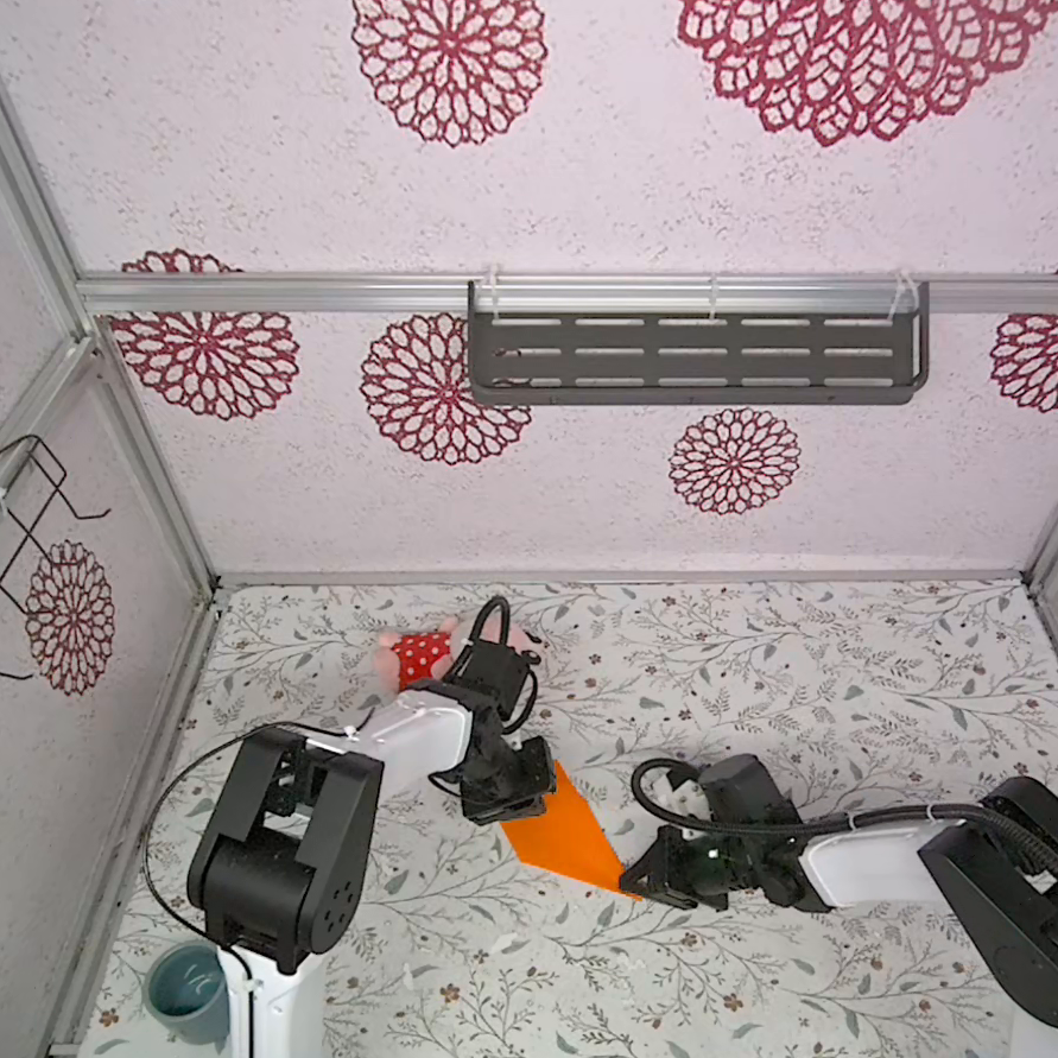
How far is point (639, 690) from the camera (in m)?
1.124
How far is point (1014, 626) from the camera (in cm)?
119.3
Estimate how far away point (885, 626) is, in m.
1.195
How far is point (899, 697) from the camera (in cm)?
111.0
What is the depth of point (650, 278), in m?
0.943
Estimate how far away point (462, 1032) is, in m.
0.853
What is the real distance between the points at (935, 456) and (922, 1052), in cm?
71.6
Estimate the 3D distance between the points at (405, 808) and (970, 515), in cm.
85.1
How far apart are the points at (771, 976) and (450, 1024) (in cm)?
32.1
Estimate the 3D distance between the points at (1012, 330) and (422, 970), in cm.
95.7
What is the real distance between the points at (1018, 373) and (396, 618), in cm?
83.3
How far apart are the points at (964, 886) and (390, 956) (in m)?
0.590
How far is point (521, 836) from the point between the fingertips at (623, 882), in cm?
12.5
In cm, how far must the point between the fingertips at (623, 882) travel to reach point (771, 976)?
17.6
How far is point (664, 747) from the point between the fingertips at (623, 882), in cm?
18.7
